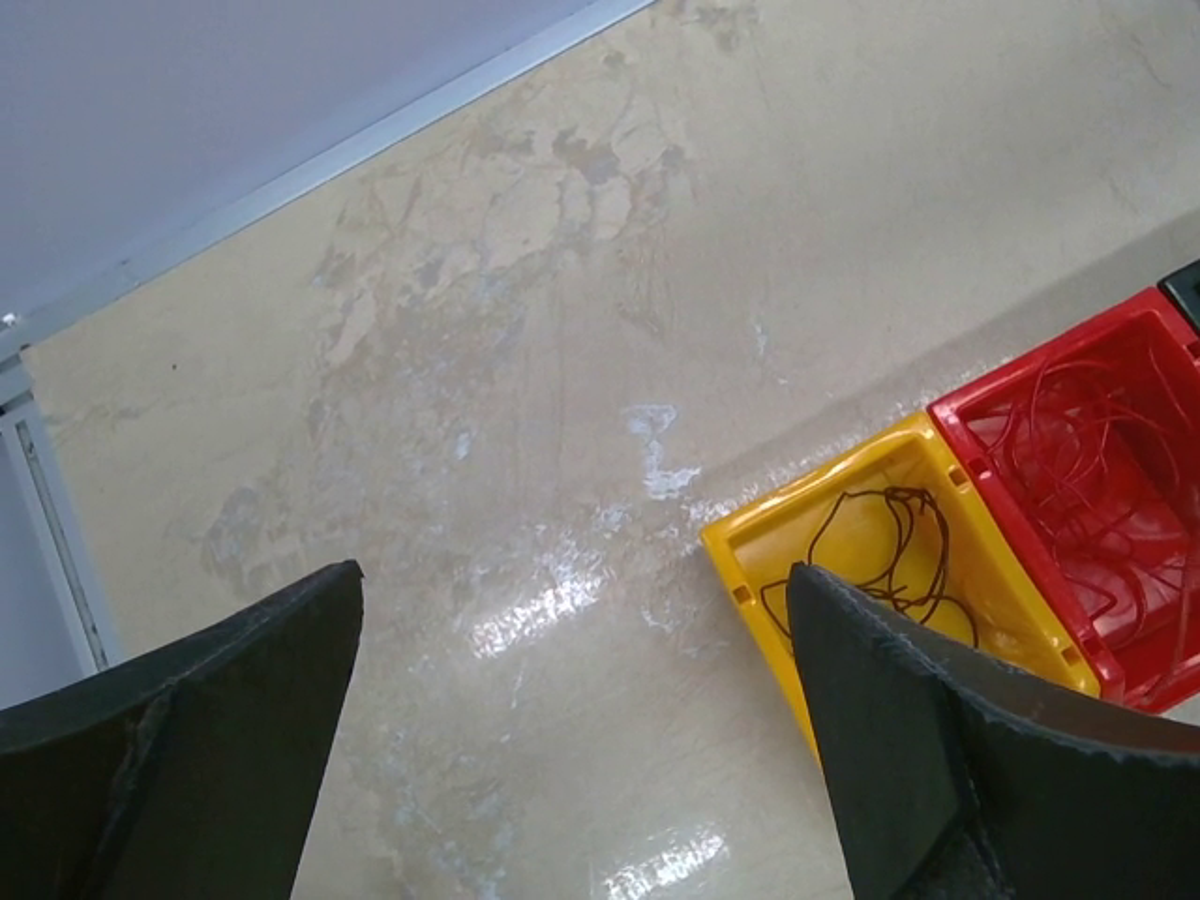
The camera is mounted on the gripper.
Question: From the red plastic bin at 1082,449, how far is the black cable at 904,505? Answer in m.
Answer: That's roughly 0.106m.

